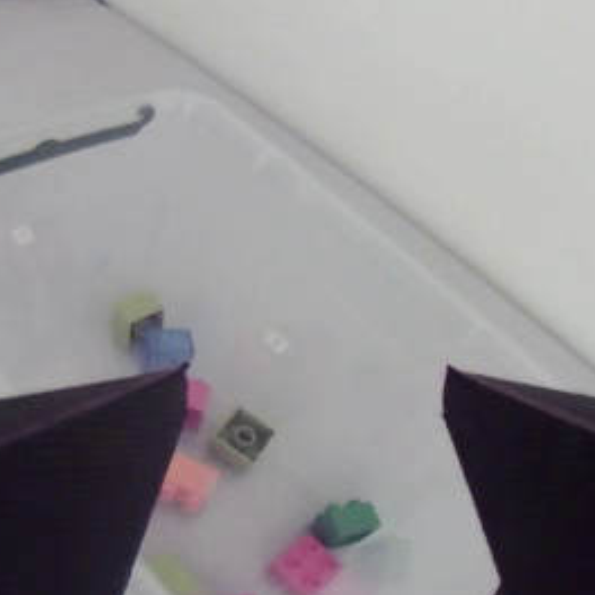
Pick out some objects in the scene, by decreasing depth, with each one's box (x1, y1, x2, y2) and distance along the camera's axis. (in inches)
- light green toy block: [113, 291, 165, 349]; 13.3 in
- blue toy block: [140, 327, 194, 372]; 12.8 in

